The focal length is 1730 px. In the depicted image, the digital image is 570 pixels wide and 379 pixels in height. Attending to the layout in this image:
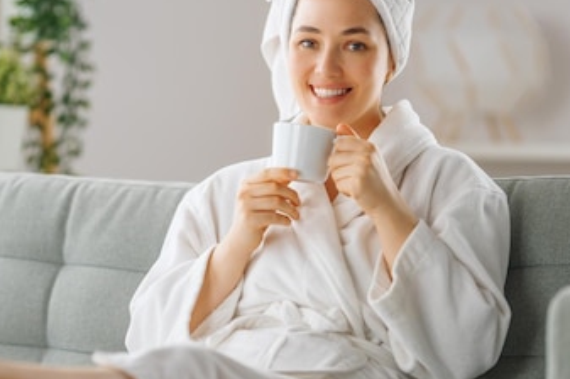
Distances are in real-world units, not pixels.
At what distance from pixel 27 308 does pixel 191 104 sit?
2292 mm

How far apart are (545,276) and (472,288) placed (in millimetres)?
188

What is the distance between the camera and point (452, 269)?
2317 millimetres

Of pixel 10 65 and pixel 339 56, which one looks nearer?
pixel 339 56

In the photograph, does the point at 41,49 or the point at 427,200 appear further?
the point at 41,49

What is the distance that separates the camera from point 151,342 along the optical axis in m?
2.48

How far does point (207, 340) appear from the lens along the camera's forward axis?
7.95 ft

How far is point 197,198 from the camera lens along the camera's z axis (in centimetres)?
260

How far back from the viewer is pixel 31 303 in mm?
2841

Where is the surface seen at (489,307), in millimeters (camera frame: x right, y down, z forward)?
(273, 157, 2322)

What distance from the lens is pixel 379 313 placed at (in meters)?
2.29

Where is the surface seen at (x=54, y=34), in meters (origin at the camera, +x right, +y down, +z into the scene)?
(-0.57, -0.38, 4.28)

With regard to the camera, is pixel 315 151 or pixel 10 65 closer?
pixel 315 151

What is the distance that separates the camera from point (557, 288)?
2.45 metres

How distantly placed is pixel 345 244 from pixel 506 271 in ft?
0.76

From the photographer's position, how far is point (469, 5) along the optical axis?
524cm

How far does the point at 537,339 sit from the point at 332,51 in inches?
19.7

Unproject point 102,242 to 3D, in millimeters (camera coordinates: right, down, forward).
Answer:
(-296, 86, 2808)

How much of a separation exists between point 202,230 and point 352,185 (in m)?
0.35

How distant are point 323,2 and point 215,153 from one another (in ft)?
8.78

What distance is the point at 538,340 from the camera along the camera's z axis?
244cm
